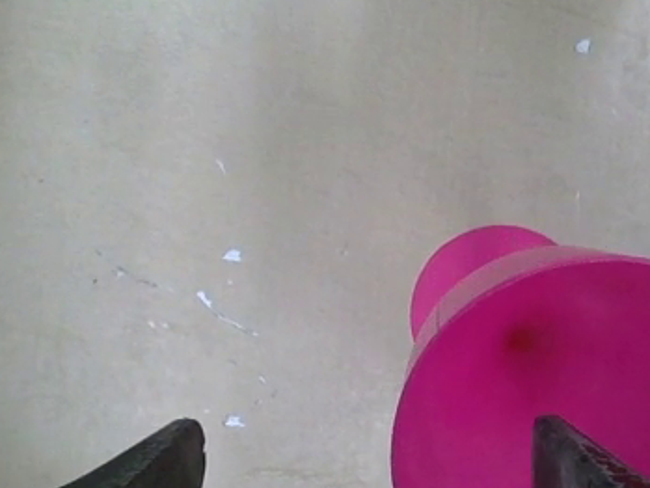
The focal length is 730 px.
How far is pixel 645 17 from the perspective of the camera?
0.282 meters

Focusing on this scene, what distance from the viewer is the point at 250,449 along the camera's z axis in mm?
313

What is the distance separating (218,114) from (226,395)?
0.117 meters

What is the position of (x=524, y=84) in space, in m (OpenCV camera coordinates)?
(0.080, -0.064, 0.290)

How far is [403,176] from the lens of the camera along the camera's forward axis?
0.976 feet

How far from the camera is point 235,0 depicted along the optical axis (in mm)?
301

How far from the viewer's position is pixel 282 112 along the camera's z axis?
0.302 m

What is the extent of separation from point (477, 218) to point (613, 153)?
6.1 cm

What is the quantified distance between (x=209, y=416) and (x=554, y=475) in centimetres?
21.3

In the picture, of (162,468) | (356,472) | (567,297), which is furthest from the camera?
(356,472)

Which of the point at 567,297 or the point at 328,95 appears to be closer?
the point at 567,297

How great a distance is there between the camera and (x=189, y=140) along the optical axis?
307 millimetres

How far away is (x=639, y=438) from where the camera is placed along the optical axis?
172 millimetres

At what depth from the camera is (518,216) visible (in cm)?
29.3

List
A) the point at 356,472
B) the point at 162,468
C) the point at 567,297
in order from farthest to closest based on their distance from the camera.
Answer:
1. the point at 356,472
2. the point at 567,297
3. the point at 162,468

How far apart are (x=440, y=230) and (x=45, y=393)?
0.602 ft

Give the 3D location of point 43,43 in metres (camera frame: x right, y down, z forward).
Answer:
(-0.111, -0.079, 0.311)

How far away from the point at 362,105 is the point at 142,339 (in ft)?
0.441

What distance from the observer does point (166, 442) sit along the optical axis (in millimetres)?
131

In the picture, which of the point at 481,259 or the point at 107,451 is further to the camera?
the point at 107,451

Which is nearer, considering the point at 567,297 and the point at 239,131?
the point at 567,297

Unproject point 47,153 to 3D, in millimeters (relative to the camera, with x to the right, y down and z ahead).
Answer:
(-112, -36, 314)

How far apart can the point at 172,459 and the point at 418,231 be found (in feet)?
0.612
